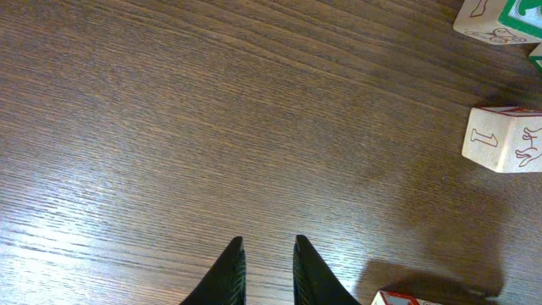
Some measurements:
How far is the block @ [503, 136] beyond where the jaws currently end, along the gripper axis? [mm]
60 mm
I need to center on the block @ [503, 136]. Shift left or right?
right
